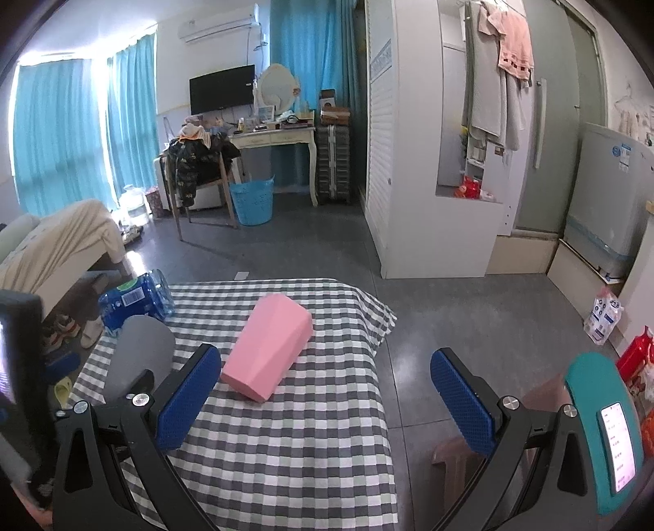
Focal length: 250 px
From the camera, how far is the grey cup seen at column 136, row 356 (millimeters)? 181 mm.
Which one is deeper in the image, the brown stool seen at column 453, row 462 or the pink faceted cup seen at column 268, row 346? The brown stool.
Can you tell how far point column 363, row 352 is from the camera (millimeters)? 265 mm.
What's the camera's distance to point column 456, row 373 (millimeters)? 82 mm.
Is point column 363, row 137 farther from the camera than point column 501, row 201, or is it the other way around? Point column 363, row 137.
Which lies at the greater depth: point column 298, row 210 or point column 119, row 194? Point column 119, row 194.
Distance, the pink faceted cup seen at column 268, row 346 to point column 298, row 210 (millimeters)? 1971 mm.
how far away is point column 244, row 354 from the camera in this shot
[millimeters] 204 mm.
